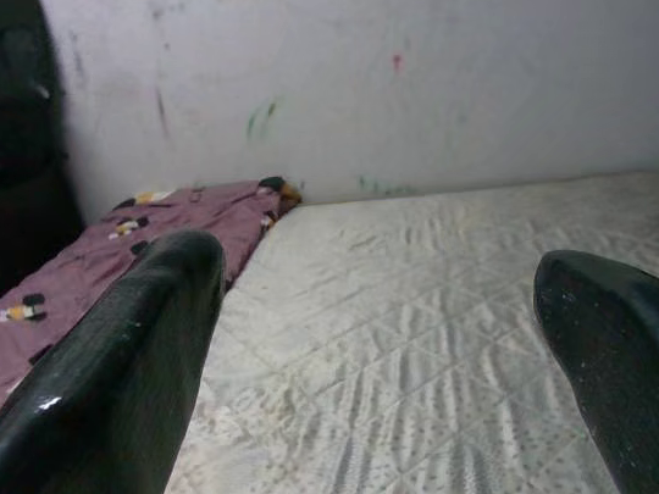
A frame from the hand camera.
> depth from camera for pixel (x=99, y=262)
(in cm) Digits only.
129
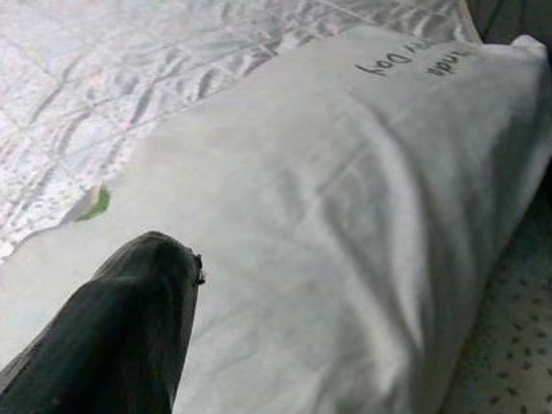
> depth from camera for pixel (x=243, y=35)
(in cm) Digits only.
95
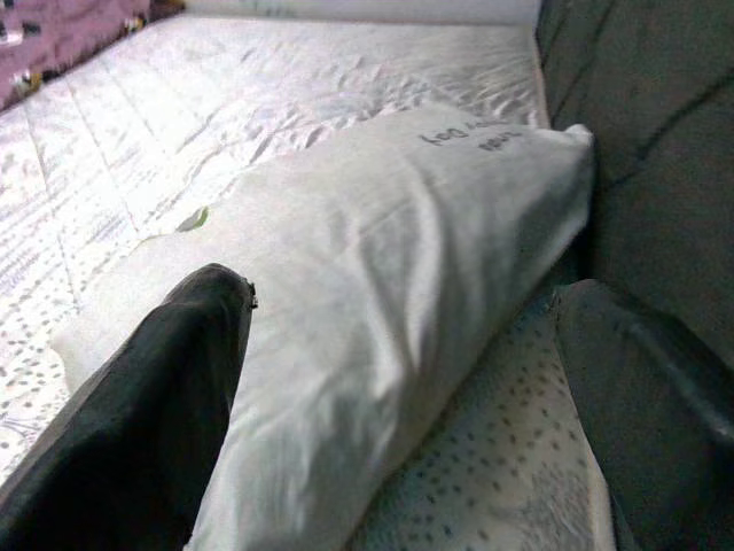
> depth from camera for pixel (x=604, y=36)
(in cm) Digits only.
58
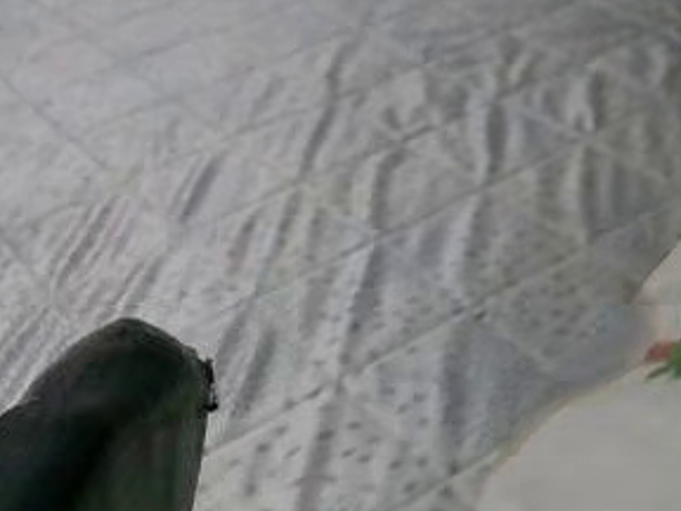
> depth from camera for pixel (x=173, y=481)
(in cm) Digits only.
10
